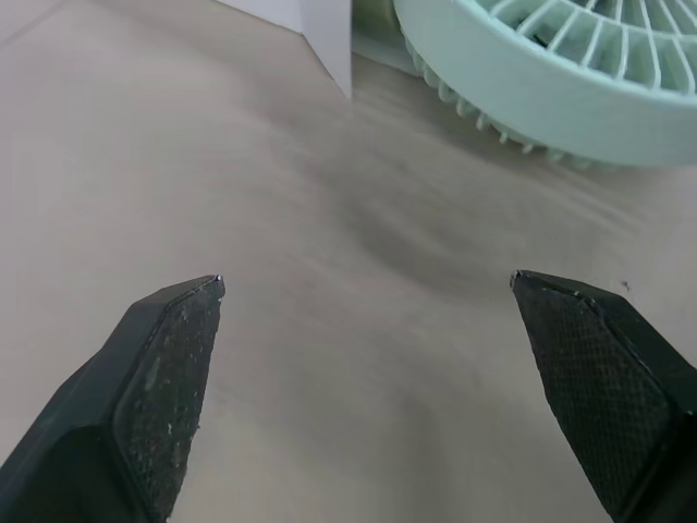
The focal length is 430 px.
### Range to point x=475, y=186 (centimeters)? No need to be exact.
19 centimeters.

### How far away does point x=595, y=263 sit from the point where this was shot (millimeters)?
174 millimeters.

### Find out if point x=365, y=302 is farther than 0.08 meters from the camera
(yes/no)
Yes.

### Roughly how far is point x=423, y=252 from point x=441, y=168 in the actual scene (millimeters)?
44 millimeters.

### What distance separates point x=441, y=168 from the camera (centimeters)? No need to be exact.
19 centimeters.

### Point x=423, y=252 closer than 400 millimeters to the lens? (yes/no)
Yes.

